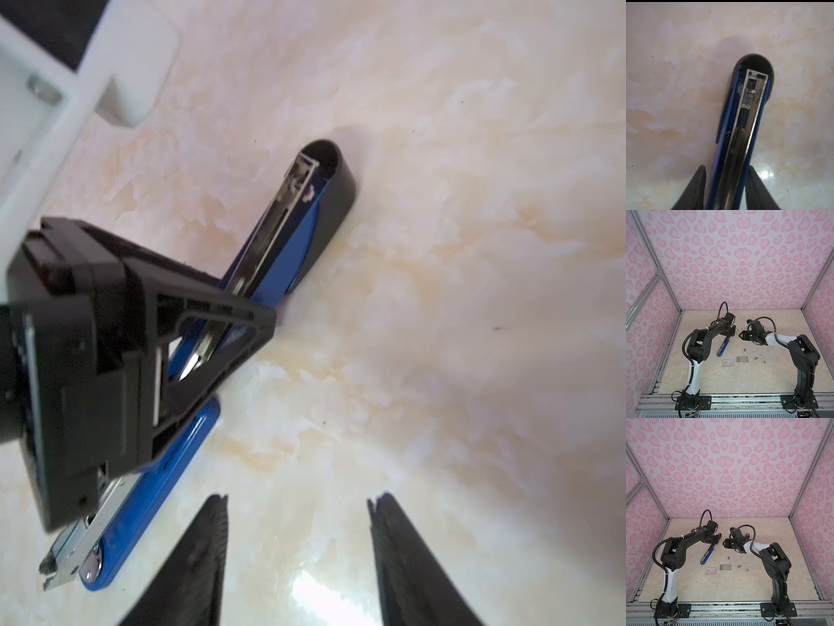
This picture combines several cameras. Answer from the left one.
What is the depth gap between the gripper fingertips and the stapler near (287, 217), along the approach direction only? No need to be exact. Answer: 4 inches
